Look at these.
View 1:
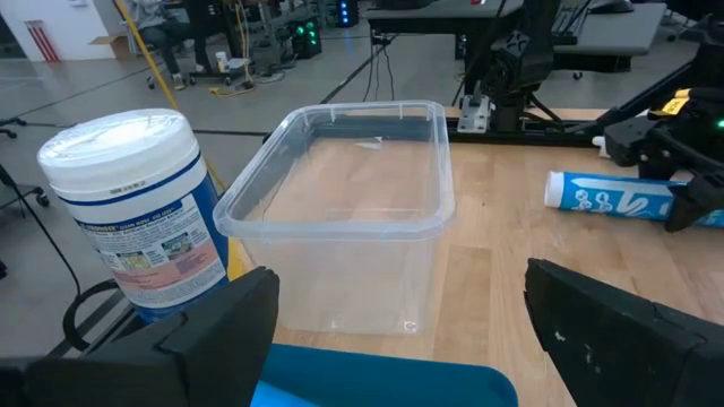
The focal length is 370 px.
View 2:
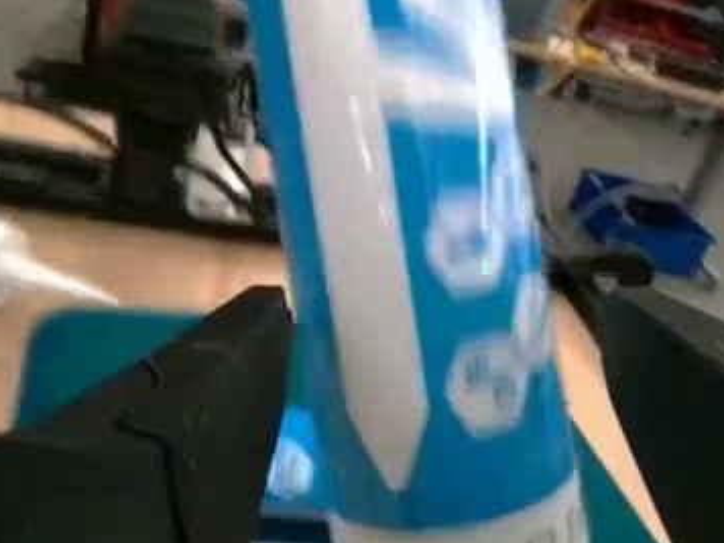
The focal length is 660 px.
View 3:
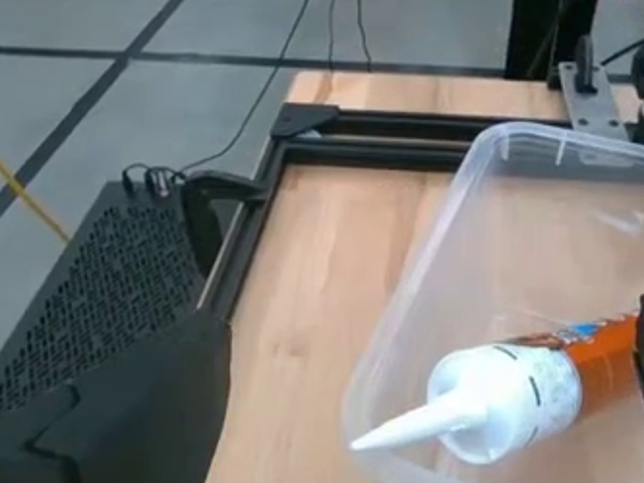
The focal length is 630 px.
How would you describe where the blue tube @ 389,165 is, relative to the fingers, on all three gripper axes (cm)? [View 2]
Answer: 0.9 cm to the left; 2.5 cm up; 0.5 cm back
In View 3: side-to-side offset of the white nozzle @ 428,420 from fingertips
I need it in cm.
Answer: 1.3 cm to the right
